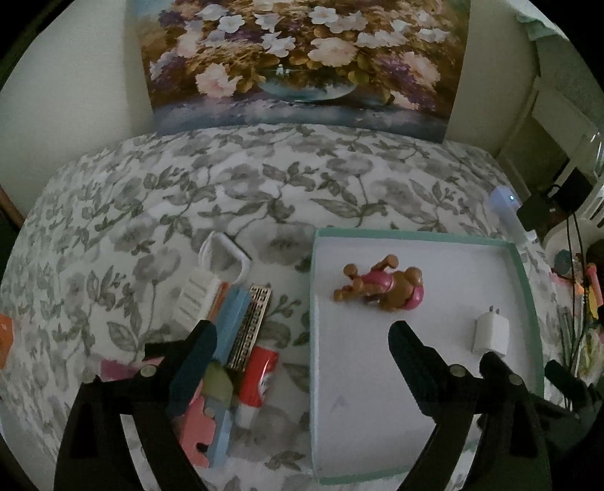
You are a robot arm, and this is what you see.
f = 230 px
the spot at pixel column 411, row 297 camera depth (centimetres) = 18
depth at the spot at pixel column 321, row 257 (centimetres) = 24
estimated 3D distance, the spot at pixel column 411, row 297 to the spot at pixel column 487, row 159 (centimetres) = 47
